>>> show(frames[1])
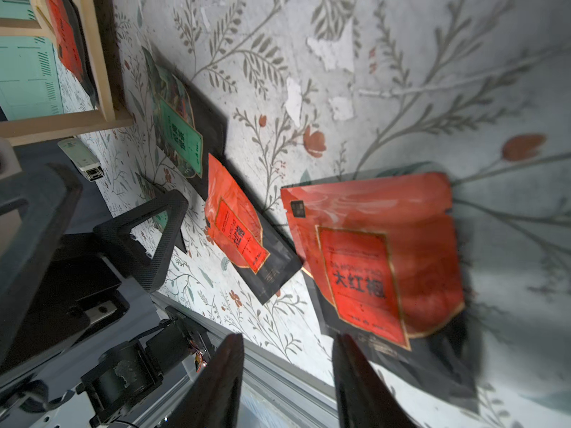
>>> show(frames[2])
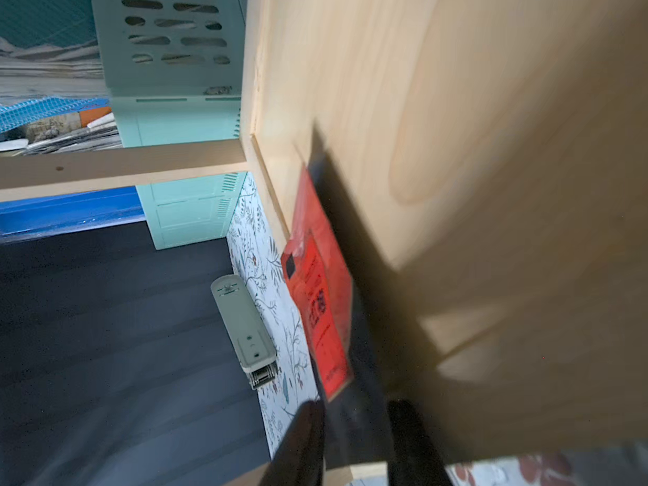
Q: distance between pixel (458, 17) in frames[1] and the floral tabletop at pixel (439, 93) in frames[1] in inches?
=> 0.6
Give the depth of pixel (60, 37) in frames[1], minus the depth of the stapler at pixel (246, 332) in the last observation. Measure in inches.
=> -6.1
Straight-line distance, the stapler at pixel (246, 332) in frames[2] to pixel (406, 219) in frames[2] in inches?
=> 12.7
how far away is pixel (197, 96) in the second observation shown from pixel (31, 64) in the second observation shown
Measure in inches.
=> 3.1
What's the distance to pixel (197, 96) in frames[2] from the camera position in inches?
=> 8.2
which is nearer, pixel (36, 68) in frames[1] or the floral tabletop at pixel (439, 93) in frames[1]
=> floral tabletop at pixel (439, 93) in frames[1]
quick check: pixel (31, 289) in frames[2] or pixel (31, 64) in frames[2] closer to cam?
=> pixel (31, 64) in frames[2]
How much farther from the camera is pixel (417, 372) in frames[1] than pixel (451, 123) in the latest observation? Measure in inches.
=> 1.9
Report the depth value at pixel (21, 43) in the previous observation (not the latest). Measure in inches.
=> 13.9
